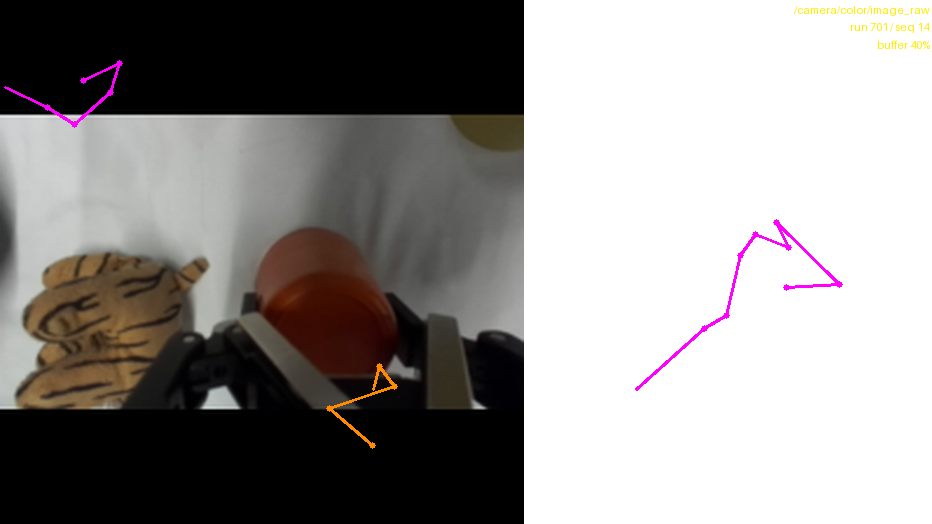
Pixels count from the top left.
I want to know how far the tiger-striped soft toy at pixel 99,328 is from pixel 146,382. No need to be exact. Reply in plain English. From the tiger-striped soft toy at pixel 99,328 to pixel 146,382 it is 73 millimeters.
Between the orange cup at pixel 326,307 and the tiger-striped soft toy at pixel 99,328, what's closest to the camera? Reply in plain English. Of the tiger-striped soft toy at pixel 99,328 and the orange cup at pixel 326,307, the one nearer the lens is the orange cup.
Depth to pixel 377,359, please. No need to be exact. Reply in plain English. Pixel 377,359 has a depth from the camera of 125 millimeters.
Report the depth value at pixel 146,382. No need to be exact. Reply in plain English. The depth at pixel 146,382 is 84 millimeters.
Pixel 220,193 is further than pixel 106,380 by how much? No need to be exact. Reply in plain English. The front-to-back separation from pixel 106,380 back to pixel 220,193 is 39 millimeters.
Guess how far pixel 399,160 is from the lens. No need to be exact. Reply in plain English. The depth at pixel 399,160 is 172 millimeters.
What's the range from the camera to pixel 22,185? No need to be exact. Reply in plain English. The camera sees pixel 22,185 at a depth of 196 millimeters.
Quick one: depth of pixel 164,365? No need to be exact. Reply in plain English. The z-distance from the camera to pixel 164,365 is 92 millimeters.
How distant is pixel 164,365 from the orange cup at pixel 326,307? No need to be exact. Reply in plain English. The Euclidean distance from the orange cup at pixel 326,307 to pixel 164,365 measures 67 millimeters.
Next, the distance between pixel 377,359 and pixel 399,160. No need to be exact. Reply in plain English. Straight-line distance, pixel 377,359 to pixel 399,160: 120 millimeters.
